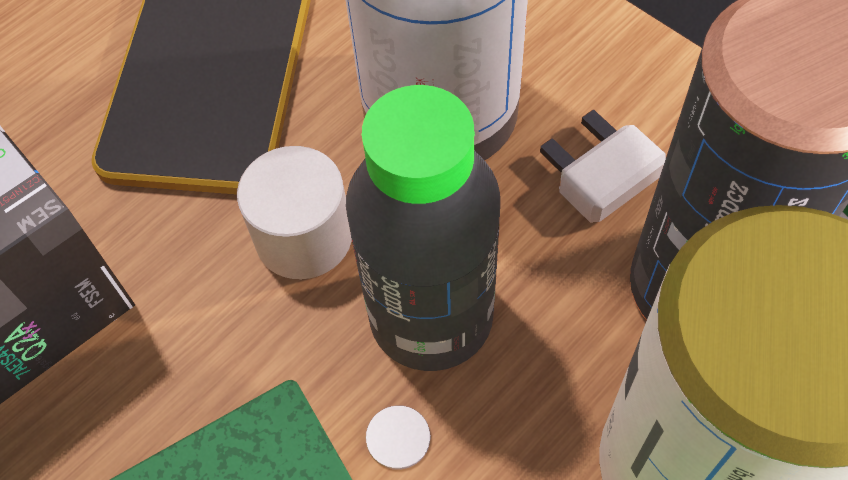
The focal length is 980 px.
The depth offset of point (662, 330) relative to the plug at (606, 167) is -144 mm.
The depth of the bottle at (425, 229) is 271 mm.
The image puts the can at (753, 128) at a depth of 240 mm.
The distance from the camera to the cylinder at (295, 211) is 344 mm.
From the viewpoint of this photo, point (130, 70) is 412 mm away.
